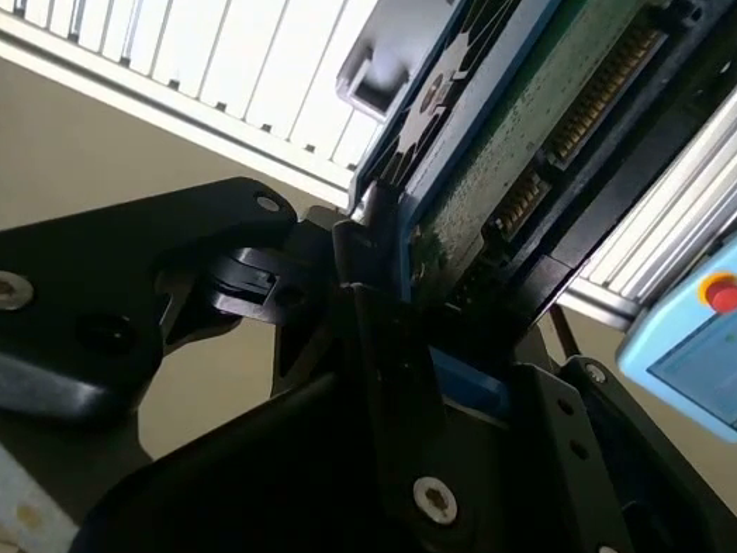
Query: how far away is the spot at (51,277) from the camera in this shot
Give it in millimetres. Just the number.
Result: 75
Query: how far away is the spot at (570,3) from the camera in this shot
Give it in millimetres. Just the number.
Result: 106
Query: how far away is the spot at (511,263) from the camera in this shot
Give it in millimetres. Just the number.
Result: 108
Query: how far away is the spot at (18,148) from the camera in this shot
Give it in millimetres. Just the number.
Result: 1393
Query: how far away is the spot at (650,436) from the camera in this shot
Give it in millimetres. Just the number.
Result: 104
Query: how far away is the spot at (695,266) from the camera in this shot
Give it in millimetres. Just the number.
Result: 527
